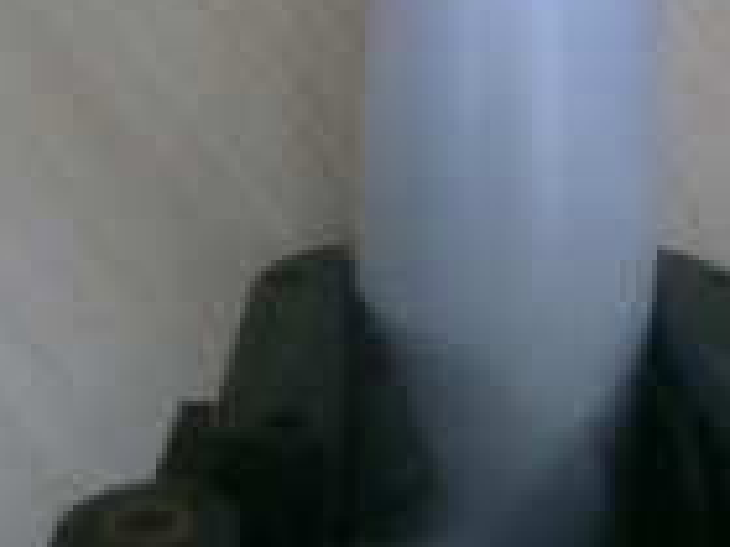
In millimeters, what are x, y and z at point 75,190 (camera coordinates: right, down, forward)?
(-30, -9, 120)

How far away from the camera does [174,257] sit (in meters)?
0.123

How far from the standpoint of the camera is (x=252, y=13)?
11.6 cm

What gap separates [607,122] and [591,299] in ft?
0.044

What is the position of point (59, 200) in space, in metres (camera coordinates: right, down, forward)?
(-0.032, -0.008, 0.120)

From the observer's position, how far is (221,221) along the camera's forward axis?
4.81 inches

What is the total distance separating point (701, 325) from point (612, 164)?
0.048ft

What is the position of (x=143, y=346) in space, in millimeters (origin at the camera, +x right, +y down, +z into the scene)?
(-24, 8, 125)

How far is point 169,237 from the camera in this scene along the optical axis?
12.2 cm

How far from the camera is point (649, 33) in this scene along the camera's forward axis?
8.6 cm

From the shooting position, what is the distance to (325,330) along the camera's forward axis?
0.286 feet

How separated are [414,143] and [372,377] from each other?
19 mm

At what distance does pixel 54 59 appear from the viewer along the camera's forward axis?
116mm

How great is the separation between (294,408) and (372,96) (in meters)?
0.027

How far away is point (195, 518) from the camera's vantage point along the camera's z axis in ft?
0.230

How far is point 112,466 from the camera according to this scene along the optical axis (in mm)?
129

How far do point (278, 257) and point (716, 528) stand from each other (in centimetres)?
6.0
